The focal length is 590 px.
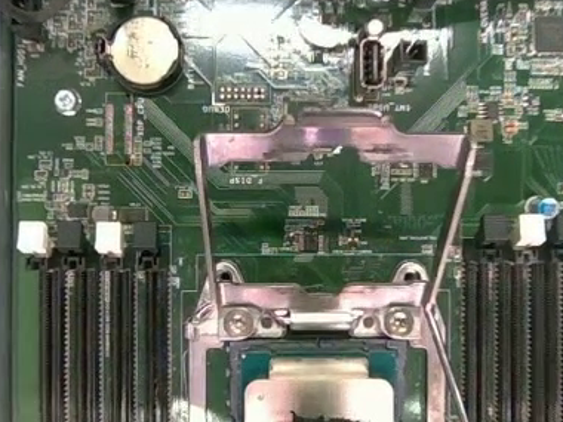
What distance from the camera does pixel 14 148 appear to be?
17.6 cm

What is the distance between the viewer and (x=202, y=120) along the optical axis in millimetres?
177

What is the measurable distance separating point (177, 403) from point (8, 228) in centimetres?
7.2

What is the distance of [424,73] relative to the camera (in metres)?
0.18

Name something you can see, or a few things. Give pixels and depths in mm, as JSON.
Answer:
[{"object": "motherboard socket", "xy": [222, 367], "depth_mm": 173}, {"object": "cpu", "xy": [294, 393], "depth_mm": 167}]

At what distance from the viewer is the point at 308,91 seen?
0.18 metres

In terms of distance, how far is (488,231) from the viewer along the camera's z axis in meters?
0.16

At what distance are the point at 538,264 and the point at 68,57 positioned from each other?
0.501ft

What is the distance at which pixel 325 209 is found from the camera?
17.6 centimetres

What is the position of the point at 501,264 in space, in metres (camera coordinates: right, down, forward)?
(0.065, 0.016, 0.173)

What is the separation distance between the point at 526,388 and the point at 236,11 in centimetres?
14.3

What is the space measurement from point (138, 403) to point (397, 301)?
0.08 meters

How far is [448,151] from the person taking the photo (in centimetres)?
13.0

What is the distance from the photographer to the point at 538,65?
17.8 cm

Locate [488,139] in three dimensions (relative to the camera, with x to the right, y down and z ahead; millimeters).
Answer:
(62, -21, 176)
